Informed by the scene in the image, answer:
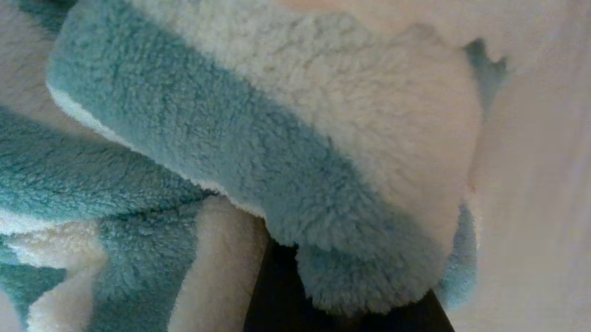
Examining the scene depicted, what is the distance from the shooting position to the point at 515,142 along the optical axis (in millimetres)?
127

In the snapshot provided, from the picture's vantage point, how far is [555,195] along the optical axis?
134 mm

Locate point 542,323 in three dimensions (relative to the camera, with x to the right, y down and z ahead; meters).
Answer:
(0.111, 0.071, 0.150)

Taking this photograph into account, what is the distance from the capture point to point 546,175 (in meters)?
0.131

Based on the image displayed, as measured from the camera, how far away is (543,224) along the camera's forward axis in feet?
0.449

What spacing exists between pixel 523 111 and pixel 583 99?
0.88 inches

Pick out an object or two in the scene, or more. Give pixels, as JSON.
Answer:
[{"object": "cloth", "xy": [255, 159]}]

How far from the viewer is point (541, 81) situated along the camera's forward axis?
4.79 inches

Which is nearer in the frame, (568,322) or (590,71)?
(590,71)

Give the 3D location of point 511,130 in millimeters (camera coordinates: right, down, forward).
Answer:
(79, -13, 126)

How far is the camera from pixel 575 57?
12.0 centimetres

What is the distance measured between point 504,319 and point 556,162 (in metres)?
0.072

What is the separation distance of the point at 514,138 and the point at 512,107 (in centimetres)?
1.2

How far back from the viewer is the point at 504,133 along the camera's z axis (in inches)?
4.96

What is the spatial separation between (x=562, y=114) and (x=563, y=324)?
0.098 m

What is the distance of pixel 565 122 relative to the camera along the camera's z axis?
4.96 inches
